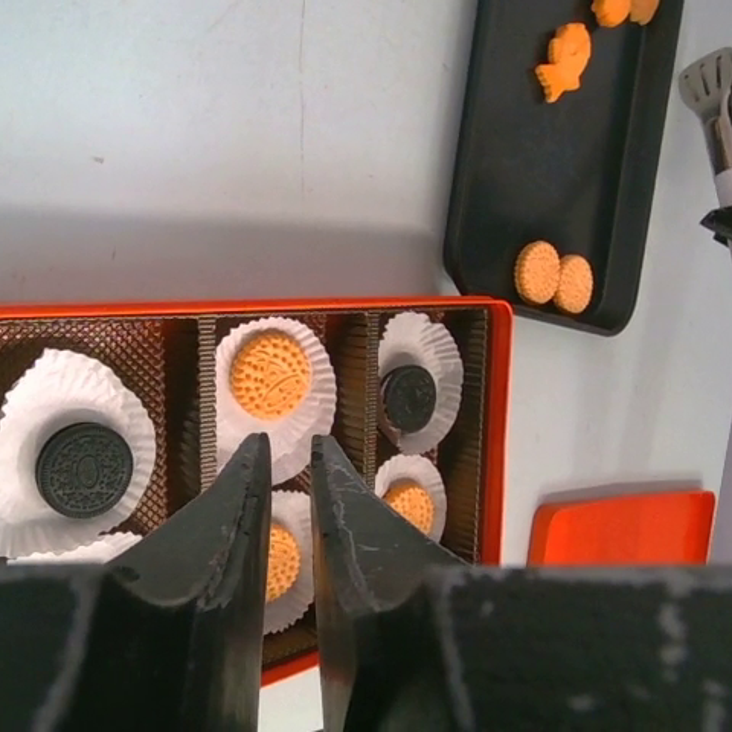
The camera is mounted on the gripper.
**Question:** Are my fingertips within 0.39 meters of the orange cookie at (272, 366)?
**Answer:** Yep.

